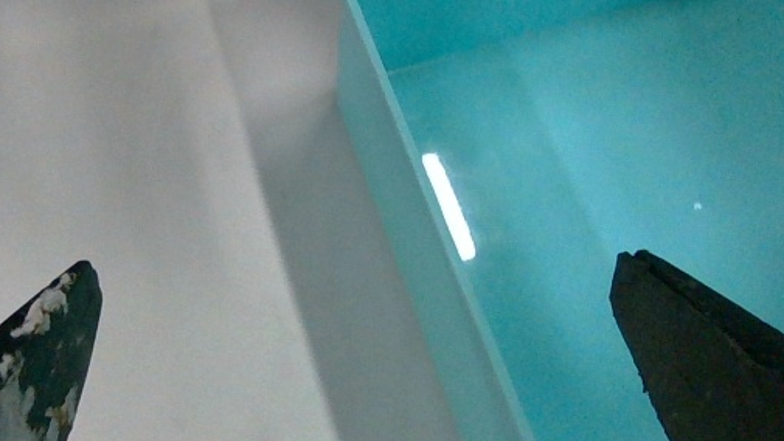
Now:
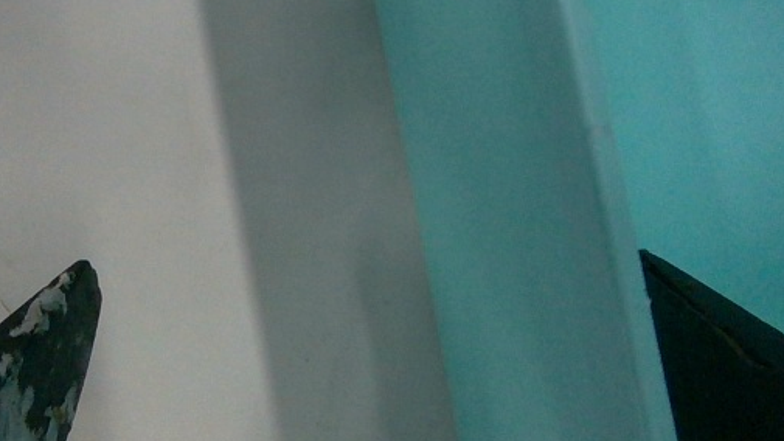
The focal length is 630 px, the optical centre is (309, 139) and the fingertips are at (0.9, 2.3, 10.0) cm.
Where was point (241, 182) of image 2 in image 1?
[321, 354]
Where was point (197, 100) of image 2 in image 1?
[286, 305]
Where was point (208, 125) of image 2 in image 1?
[295, 320]
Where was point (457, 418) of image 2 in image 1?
out of view
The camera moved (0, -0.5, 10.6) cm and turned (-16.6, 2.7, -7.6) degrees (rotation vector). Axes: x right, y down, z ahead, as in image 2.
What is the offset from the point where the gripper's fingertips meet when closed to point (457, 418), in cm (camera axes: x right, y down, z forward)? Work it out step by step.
Same point in image 1: out of view, so can't triangulate
Depth ≈ 14.4 cm
Right of the camera = (x − centre x) × depth ÷ focal length = (457 − 309) × 14.4 ÷ 630 = 3.4 cm
Down from the camera = (y − centre y) × depth ÷ focal length = (418 − 139) × 14.4 ÷ 630 = 6.4 cm
Offset = (right, down, depth) − fingertips = (3.4, 6.4, 14.4) − (0.9, 2.3, 10.0) = (2.5, 4.1, 4.4) cm
Between the fingers? no
